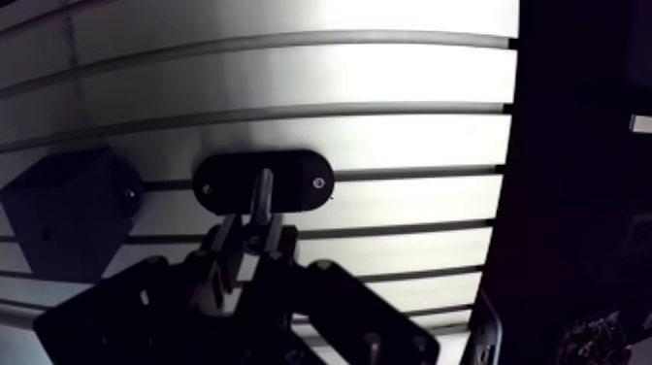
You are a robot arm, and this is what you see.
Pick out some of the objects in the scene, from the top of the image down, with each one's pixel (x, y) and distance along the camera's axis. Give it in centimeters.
- black oval mounting plate: [223, 184]; 26.1 cm
- metal peg: [261, 202]; 18.7 cm
- dark blue box: [69, 215]; 20.5 cm

